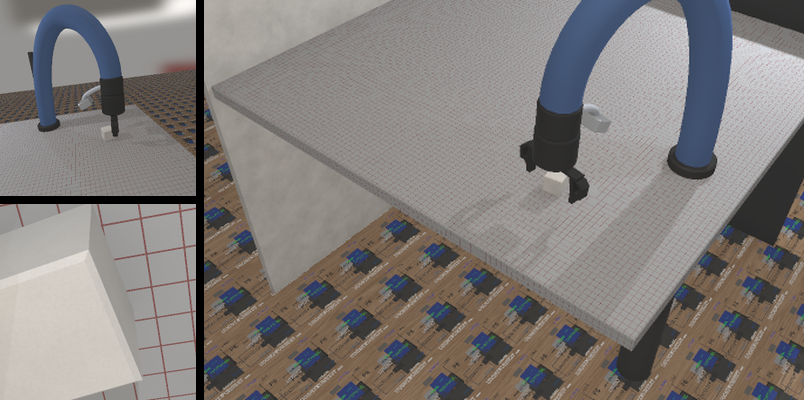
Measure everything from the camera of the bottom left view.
Of the cube at 44,313 and pixel 114,257, the lower depth value goes to the cube at 44,313.
Pixel 164,284 is at a depth of 5.1 inches.
The distance from the camera to pixel 16,204 comes out to 4.6 inches.
The distance from the camera to pixel 28,208 comes out to 4.6 inches.
